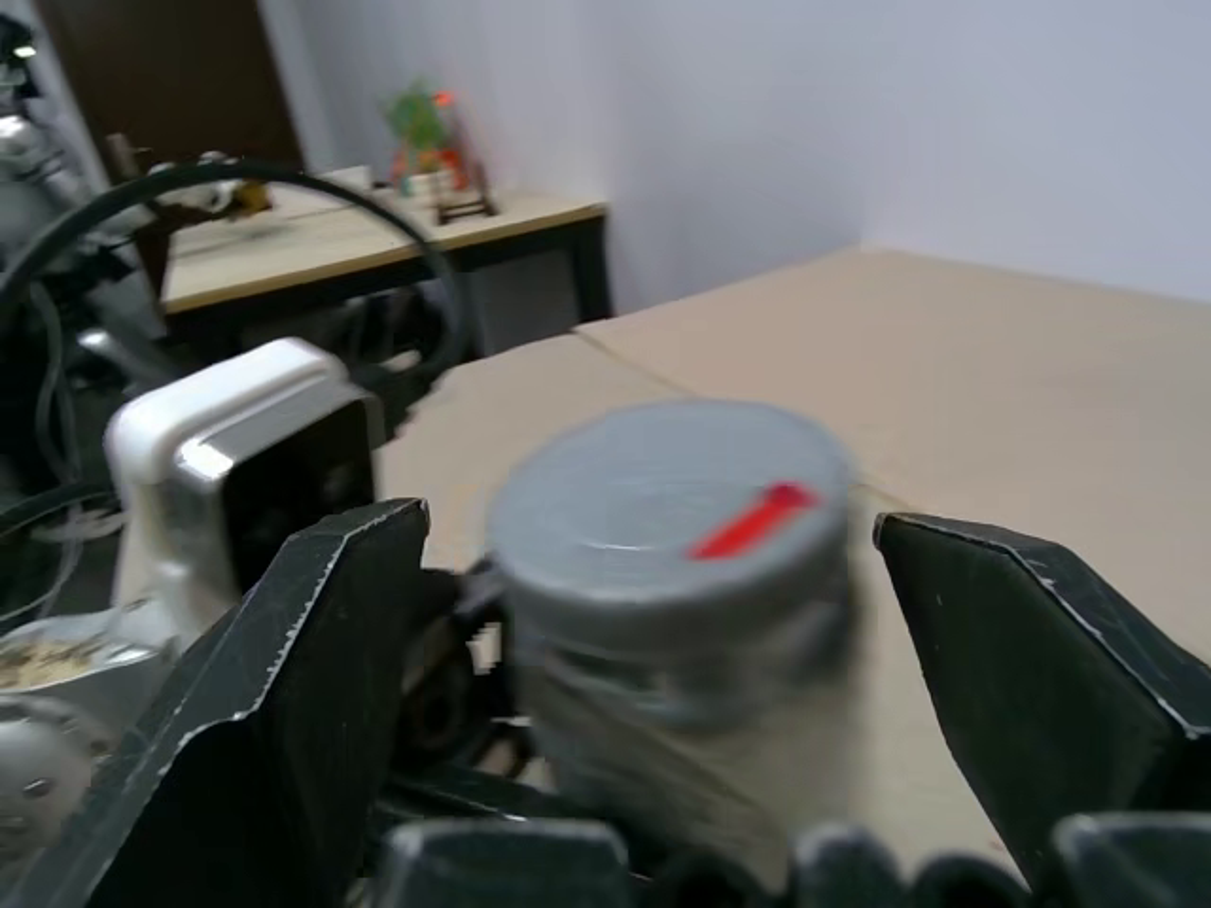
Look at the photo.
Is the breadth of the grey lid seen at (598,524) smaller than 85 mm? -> Yes.
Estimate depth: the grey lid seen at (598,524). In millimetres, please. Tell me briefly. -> Somewhere near 96 mm.
